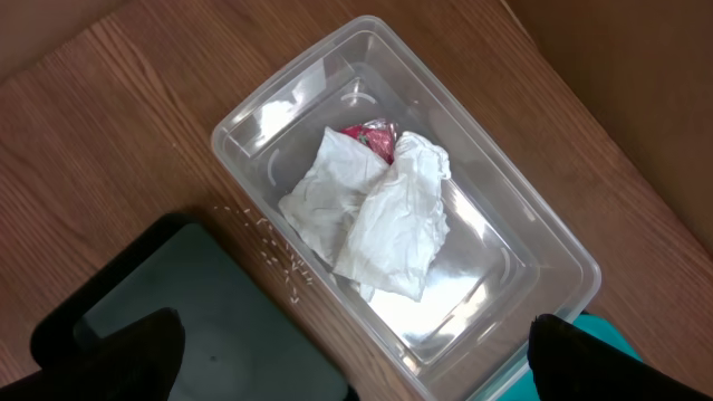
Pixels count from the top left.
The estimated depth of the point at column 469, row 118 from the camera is 12.4 inches.
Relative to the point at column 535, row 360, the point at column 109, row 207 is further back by 11.4 inches.
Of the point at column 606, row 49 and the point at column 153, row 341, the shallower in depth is the point at column 153, row 341.
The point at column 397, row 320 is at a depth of 15.4 inches.
